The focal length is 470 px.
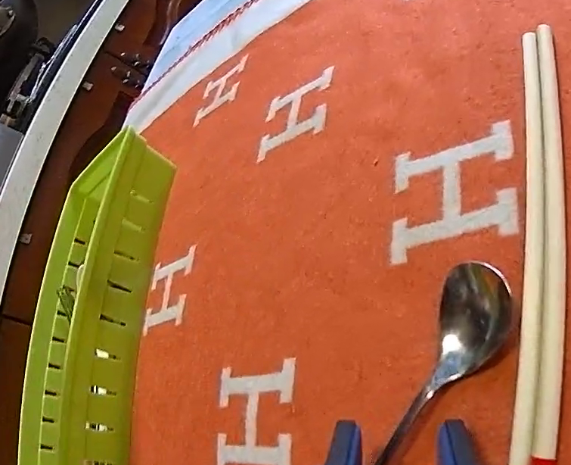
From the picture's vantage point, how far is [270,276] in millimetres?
198

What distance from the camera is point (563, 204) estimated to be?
4.56 inches

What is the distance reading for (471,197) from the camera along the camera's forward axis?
5.54 inches

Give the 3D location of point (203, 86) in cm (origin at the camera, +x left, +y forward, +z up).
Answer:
(6.8, 35.3, 11.6)

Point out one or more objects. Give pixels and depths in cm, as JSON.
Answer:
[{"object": "metal spoon", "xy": [467, 323], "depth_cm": 12.0}, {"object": "green tray", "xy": [94, 338], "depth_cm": 24.6}]

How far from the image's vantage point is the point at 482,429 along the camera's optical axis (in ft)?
0.35

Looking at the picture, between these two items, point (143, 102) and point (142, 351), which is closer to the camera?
point (142, 351)

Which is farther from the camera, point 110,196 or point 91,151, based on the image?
point 91,151

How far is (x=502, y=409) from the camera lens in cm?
10.6

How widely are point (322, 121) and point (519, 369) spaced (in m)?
0.15

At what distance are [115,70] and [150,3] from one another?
0.575 ft

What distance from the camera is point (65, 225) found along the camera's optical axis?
360 mm

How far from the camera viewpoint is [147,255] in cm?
29.0

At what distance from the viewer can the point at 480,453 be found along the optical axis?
0.345 feet

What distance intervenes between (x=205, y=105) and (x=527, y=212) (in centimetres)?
26.2

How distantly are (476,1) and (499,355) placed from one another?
6.20 inches

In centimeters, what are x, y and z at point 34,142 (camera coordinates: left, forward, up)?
(32.0, 51.6, 12.2)

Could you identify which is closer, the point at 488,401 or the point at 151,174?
the point at 488,401
